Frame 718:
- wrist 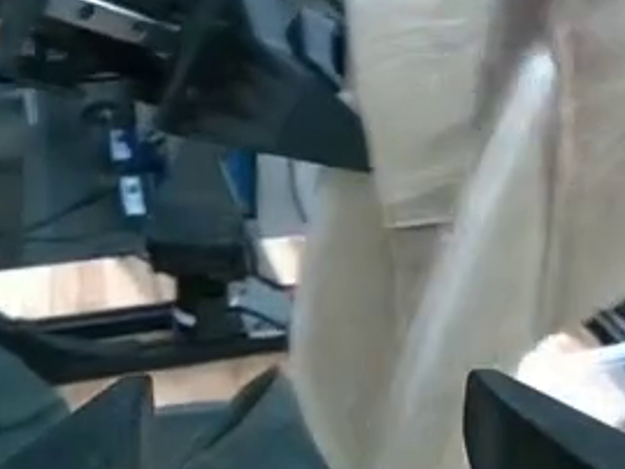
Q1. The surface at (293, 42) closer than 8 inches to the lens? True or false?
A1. false

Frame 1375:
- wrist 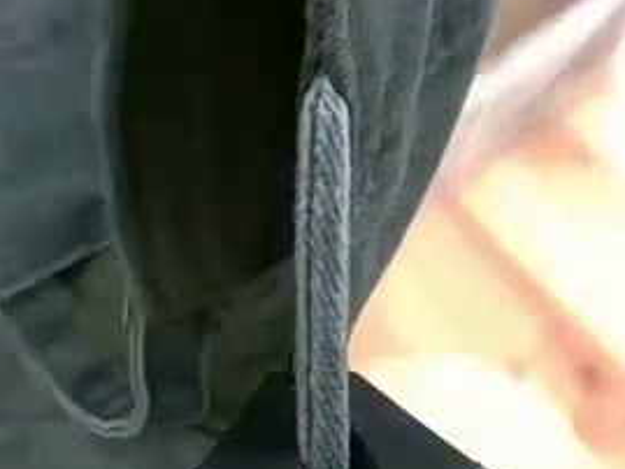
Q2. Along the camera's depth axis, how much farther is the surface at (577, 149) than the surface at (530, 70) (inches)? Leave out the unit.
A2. 5.3

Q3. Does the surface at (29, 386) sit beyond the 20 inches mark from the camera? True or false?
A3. false

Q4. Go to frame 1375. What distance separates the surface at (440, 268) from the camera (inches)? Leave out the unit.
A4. 21.6

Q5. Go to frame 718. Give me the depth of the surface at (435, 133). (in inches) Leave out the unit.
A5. 9.6

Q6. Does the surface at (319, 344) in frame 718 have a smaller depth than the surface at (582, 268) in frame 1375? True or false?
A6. true

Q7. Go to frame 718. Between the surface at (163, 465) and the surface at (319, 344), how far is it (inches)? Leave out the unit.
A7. 12.8

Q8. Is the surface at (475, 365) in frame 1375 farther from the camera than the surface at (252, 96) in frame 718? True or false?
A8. true

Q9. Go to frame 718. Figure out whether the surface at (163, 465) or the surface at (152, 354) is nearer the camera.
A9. surface at (163, 465)

